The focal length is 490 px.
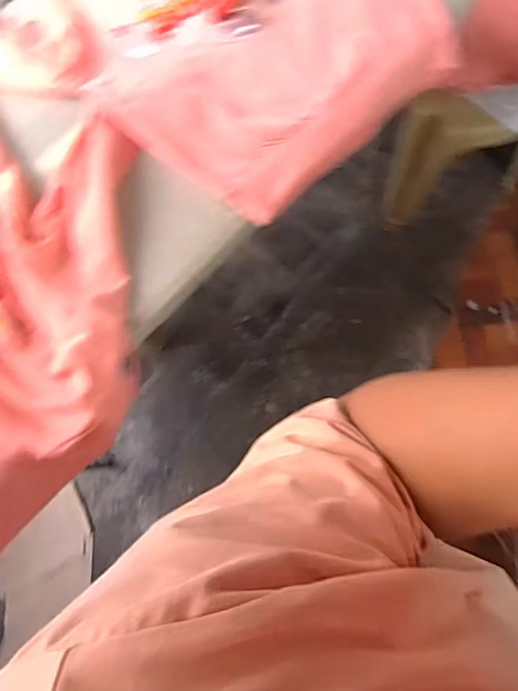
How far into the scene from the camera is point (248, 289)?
1.479m

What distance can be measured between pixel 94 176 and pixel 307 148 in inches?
12.68

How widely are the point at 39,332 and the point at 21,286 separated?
67 millimetres

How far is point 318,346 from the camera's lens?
147.8 cm

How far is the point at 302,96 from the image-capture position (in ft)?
2.497

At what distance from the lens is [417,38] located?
743 millimetres

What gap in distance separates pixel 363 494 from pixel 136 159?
25.88 inches

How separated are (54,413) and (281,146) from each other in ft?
1.598

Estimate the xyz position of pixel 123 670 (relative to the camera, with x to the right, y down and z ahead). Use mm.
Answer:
(-37, 88, 146)

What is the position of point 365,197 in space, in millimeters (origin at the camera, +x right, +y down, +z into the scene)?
(339, -470, 1509)

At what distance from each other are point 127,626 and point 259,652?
0.039 m

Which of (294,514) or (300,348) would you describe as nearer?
(294,514)

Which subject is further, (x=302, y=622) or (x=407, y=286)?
(x=407, y=286)

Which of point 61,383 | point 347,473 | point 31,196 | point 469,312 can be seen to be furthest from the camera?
point 469,312

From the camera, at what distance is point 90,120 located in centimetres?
72.4

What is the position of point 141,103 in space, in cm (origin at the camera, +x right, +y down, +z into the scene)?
(-18.2, -37.5, 74.1)

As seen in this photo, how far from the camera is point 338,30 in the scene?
2.499ft

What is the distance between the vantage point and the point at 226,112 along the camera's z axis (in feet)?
2.469

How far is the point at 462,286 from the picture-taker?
144.4 centimetres

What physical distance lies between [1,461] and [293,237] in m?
1.126

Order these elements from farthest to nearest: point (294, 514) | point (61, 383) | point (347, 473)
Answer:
point (61, 383)
point (347, 473)
point (294, 514)

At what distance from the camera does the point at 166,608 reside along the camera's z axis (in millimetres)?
156

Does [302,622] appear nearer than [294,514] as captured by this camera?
Yes
